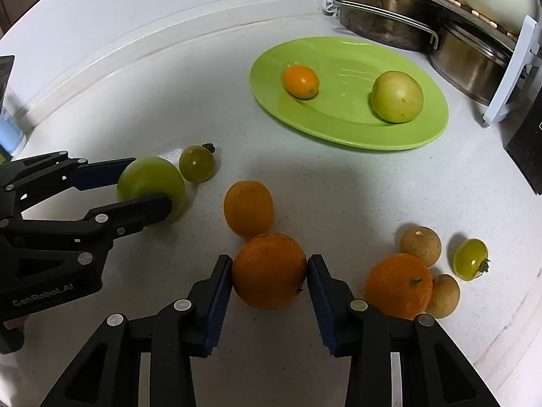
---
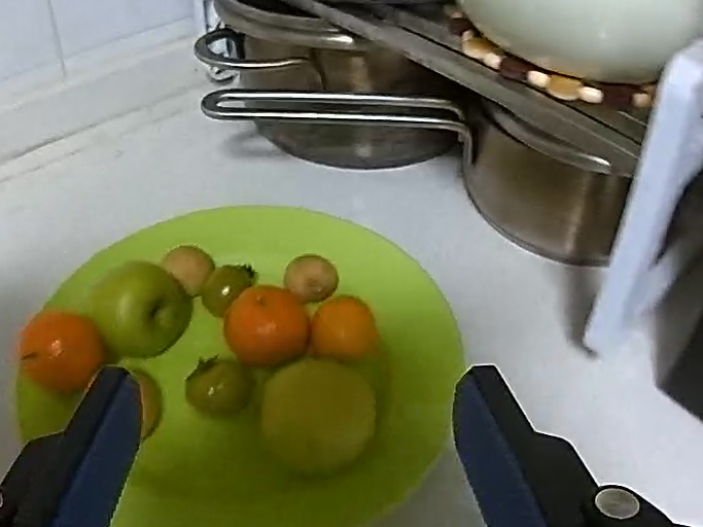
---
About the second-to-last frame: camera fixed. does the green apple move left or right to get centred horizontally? left
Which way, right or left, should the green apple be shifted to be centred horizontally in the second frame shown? right
